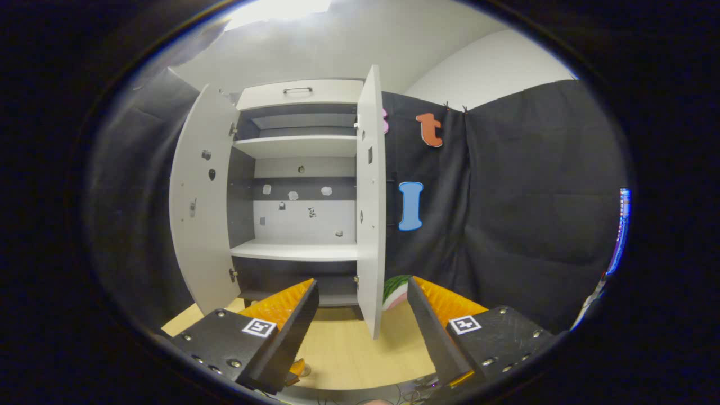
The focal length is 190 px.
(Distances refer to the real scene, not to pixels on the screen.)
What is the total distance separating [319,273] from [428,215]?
0.75 m

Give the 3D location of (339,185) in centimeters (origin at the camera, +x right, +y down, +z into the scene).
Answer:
(-10.0, -11.0, 83.3)

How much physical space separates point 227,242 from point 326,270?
1.760 feet

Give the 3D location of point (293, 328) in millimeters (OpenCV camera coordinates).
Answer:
(-39, 80, 77)

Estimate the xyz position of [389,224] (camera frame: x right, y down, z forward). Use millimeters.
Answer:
(165, 114, 1020)

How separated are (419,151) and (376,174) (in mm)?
815

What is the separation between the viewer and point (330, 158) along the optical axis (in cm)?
81.3

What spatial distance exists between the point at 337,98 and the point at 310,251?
2.210 ft

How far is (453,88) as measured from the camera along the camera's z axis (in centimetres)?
122.9

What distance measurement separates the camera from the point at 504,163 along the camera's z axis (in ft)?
2.69

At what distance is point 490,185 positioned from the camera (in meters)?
0.93

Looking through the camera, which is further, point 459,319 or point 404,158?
point 404,158

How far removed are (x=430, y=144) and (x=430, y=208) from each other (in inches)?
18.46

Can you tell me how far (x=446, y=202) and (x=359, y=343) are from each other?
993mm

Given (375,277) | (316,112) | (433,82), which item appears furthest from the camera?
(433,82)

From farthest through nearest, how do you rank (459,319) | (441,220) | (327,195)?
(441,220) > (327,195) > (459,319)

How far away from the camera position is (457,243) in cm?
111.2

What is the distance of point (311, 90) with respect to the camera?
0.54 metres

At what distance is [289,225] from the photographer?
803 mm

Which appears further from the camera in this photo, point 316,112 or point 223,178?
point 316,112

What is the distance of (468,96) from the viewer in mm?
1079

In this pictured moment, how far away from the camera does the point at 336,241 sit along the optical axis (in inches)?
33.36

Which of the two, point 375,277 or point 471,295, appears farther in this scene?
point 471,295
